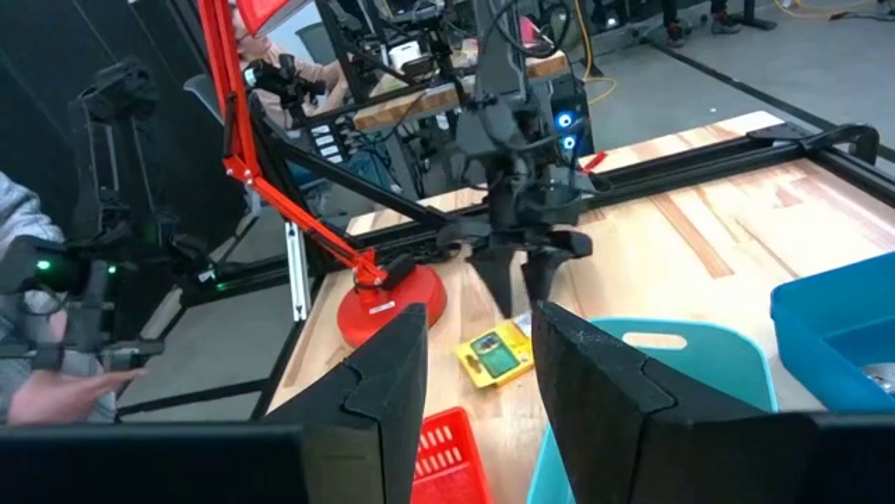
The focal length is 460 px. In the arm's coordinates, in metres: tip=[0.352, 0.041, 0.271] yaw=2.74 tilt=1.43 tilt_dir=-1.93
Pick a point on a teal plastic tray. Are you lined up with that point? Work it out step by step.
Teal plastic tray: pixel (719, 357)
Where the gripper would land if lowered straight down: below the picture
Error right in the picture ≈ 0.130 m
Error up in the picture ≈ 0.173 m
Picture right, in the arm's axes = (cos(yaw), sin(yaw)) = (cos(2.74), sin(2.74)) = (-0.920, 0.391)
Picture up, in the arm's axes = (-sin(yaw), cos(yaw)) = (-0.391, -0.920)
Move = error right × picture right + error up × picture up = 0.130 × (-0.920, 0.391) + 0.173 × (-0.391, -0.920) = (-0.187, -0.108) m
New position = tip + move = (0.352, 0.041) + (-0.187, -0.108) = (0.165, -0.067) m
Length of the move = √((-0.187)² + (-0.108)²) = 0.216 m
Lined up (within 0.02 m)? 0.216 ≥ 0.02, so no
